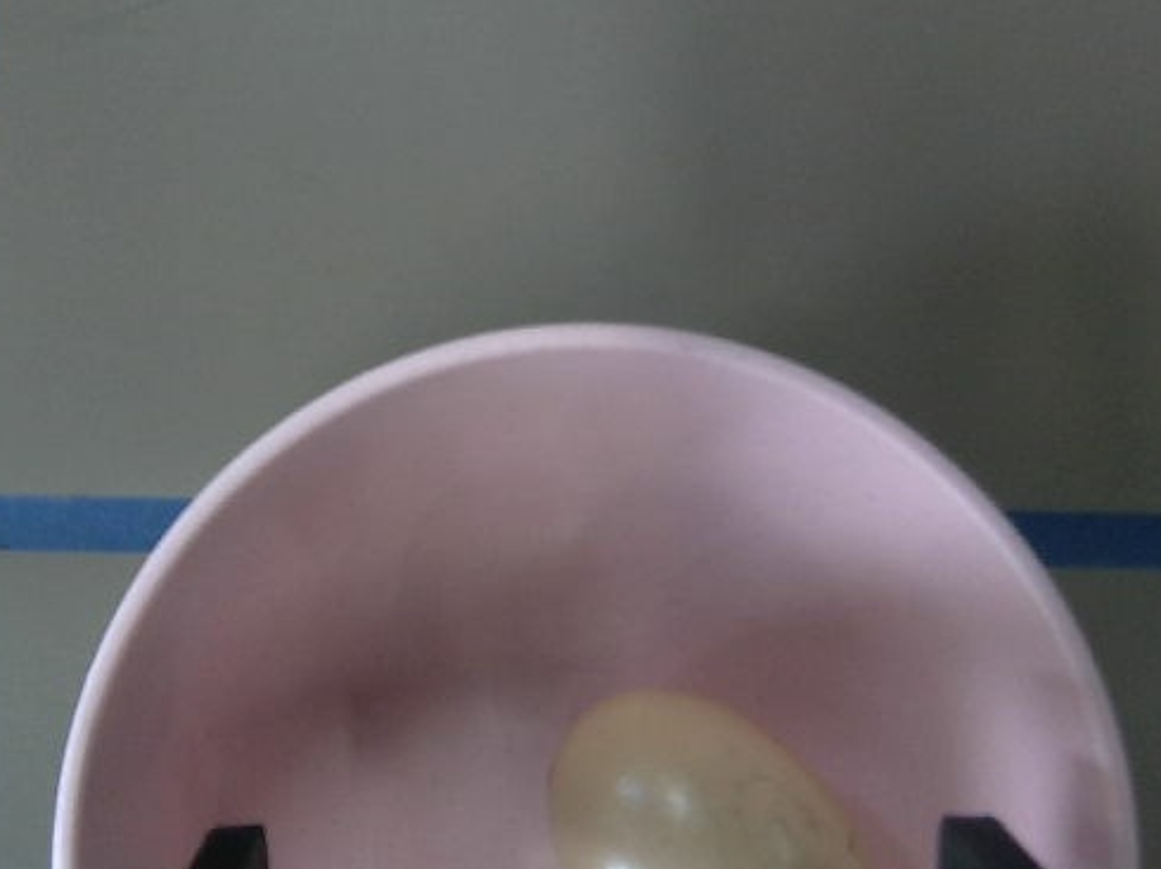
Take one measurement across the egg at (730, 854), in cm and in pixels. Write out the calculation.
Real size ≈ 4.5 cm
Edges: (557, 854), (856, 854)
Apparent size = 856 - 557 = 299 px
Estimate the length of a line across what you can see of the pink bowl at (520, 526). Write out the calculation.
Real size ≈ 12.7 cm
Edges: (91, 671), (1093, 671)
Apparent size = 1093 - 91 = 1002 px
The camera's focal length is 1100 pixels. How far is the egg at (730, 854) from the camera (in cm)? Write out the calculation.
Depth = focal length × real size / apparent size = 1100 × 4.5 / 299 = 16.6 cm
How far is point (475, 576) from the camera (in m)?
0.181
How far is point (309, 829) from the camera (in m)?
0.177
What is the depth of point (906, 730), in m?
0.166
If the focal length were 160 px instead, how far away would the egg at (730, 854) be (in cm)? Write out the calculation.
Depth = focal length × real size / apparent size = 160 × 4.5 / 299 = 2.4 cm
